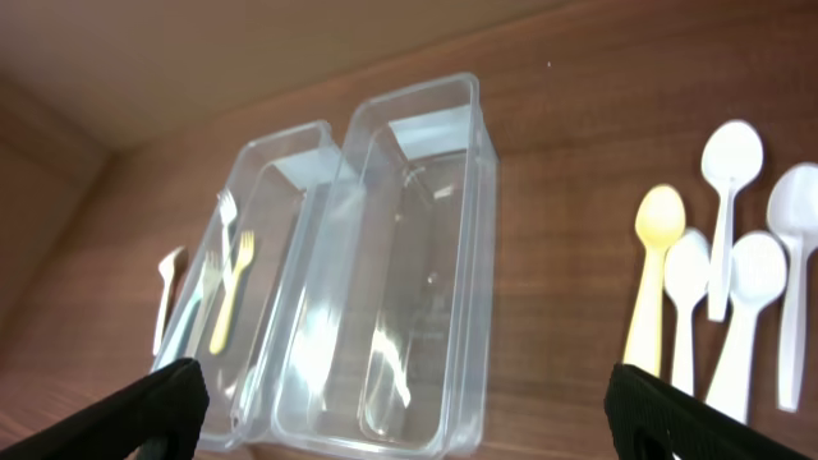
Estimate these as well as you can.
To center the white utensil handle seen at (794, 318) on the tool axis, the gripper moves 9.6 in right and 3.5 in down.
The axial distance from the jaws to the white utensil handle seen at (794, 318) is 5.6 in.
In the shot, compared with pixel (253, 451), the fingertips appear higher.
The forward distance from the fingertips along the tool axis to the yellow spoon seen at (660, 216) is 8.9 in.
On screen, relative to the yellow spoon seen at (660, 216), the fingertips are lower.
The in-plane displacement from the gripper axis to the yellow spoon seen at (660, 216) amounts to 7.8 in right and 2.1 in down.
